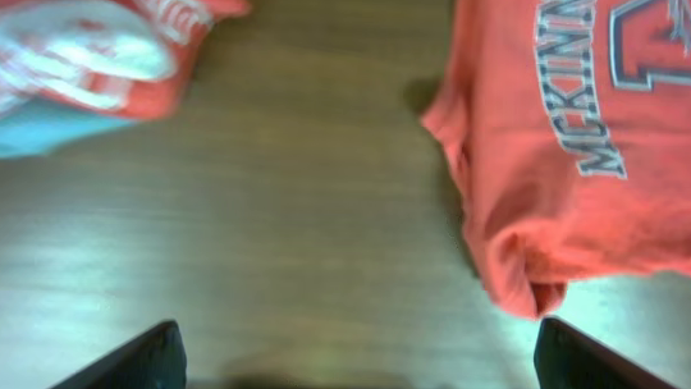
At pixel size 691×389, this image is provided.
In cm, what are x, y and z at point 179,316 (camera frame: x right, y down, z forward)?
(-13.9, 10.3, 35.6)

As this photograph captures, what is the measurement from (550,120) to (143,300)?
0.354 metres

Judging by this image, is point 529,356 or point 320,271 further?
point 529,356

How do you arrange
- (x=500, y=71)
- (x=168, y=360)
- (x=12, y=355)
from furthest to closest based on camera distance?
1. (x=12, y=355)
2. (x=500, y=71)
3. (x=168, y=360)

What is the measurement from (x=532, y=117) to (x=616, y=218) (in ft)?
0.389

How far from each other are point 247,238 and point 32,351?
0.705ft

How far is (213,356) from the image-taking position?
0.370 meters

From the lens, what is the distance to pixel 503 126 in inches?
11.98

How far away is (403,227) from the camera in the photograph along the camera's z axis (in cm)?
33.5

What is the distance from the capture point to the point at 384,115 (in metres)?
0.306

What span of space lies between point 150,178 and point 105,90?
9.8cm

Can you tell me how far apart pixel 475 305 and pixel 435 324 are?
0.039 metres

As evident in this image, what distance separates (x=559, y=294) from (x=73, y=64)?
377 mm

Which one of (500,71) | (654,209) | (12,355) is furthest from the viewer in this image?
(12,355)

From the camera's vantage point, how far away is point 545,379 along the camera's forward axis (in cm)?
8.9

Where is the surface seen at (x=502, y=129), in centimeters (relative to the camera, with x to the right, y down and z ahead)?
(11.8, -4.8, 30.6)

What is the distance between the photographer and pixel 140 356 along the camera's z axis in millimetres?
79

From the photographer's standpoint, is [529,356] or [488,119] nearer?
[488,119]

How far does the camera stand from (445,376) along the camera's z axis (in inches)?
15.18

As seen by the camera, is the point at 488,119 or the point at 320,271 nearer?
the point at 488,119

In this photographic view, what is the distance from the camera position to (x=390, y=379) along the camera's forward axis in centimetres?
38.5

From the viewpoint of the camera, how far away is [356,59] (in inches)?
11.52

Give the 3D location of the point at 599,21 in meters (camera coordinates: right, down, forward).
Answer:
(0.179, -0.122, 0.282)
